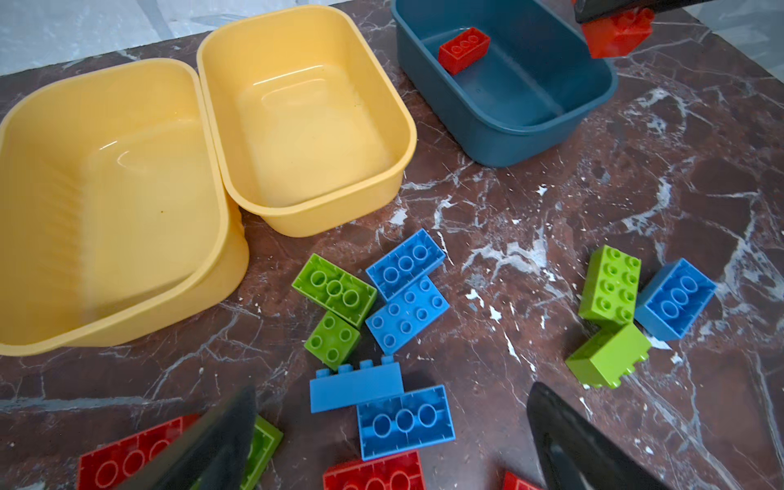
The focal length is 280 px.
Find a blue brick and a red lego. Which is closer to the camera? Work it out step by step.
Blue brick: at (404, 422), depth ≈ 19.3 cm
Red lego: at (466, 48), depth ≈ 35.3 cm
Comparison: 19.3 < 35.3
Closer: blue brick
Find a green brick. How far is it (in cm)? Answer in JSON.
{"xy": [325, 283], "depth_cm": 23.1}
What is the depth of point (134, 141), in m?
0.306
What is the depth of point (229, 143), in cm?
25.3
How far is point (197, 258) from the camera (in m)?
0.255
